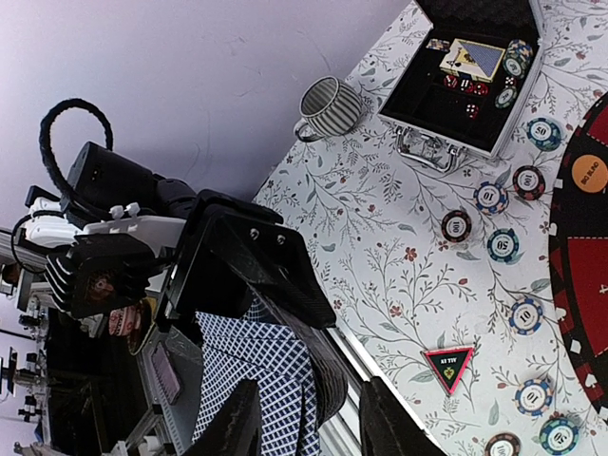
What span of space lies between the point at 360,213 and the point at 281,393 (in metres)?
0.395

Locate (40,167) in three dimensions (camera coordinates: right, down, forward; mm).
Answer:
(-516, -114, 476)

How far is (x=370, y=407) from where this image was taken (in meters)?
0.080

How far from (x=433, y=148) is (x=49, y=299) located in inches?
53.75

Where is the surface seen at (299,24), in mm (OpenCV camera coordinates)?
(-12, -400, 556)

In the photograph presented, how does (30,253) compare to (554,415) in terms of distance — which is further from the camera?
(30,253)

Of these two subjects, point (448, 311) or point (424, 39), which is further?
point (424, 39)

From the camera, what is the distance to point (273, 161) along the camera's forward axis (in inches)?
28.36

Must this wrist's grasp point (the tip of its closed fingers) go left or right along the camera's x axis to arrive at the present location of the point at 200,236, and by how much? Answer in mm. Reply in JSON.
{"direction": "left", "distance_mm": 60}

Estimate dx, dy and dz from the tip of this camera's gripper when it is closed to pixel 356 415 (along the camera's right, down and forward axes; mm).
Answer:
(67, 200, 285)

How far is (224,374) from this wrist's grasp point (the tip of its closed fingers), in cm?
6.6

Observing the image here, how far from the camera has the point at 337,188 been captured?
1.739 feet

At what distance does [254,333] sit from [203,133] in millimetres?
570

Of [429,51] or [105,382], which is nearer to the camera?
[429,51]

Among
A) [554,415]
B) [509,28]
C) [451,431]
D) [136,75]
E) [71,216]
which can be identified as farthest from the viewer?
[136,75]

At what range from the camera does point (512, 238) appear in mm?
324

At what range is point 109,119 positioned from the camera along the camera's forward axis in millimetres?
505

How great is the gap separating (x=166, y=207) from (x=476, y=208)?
1.142 ft

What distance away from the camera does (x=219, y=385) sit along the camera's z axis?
145mm

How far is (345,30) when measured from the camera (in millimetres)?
598

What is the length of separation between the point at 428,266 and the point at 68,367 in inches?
150.47

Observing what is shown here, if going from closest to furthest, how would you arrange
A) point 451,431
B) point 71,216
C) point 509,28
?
point 71,216
point 451,431
point 509,28

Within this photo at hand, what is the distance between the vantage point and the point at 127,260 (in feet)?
0.447

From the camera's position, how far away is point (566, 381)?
234 mm

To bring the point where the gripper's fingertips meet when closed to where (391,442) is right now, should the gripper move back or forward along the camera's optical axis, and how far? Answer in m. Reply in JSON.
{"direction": "back", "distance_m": 0.033}

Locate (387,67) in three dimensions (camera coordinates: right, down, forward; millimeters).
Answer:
(152, -296, 543)

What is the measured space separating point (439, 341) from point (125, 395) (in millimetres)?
3426
